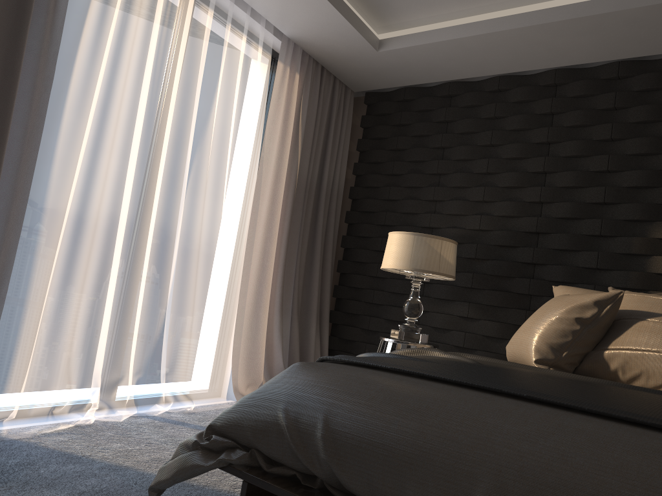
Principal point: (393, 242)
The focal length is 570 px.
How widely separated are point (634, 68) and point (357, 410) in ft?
9.50

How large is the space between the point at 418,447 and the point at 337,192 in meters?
3.31

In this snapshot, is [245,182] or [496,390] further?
[245,182]

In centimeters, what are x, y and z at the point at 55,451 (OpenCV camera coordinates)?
(-138, 86, 233)

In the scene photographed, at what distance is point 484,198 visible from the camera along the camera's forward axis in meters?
3.86

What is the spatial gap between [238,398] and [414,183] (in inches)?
76.1

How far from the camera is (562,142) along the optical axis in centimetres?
364

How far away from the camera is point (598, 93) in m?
3.56

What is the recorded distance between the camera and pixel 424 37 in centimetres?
370

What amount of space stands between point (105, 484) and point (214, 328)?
1.57 metres

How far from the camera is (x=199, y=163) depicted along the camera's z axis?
3324 mm

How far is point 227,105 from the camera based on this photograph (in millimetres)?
3485

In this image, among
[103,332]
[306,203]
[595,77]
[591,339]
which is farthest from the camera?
[306,203]

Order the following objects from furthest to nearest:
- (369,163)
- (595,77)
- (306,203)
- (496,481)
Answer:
(369,163) > (306,203) > (595,77) > (496,481)

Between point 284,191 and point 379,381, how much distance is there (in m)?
2.54

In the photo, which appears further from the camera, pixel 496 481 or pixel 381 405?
pixel 381 405

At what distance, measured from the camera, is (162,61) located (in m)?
3.02

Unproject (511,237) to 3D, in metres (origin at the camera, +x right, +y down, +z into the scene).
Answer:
(0.77, -0.03, 3.70)

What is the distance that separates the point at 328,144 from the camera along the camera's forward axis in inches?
173

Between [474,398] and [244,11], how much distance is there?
297 cm

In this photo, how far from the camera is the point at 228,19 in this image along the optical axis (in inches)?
134

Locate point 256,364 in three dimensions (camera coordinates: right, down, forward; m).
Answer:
(-0.91, 0.81, 3.78)

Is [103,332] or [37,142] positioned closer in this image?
[37,142]
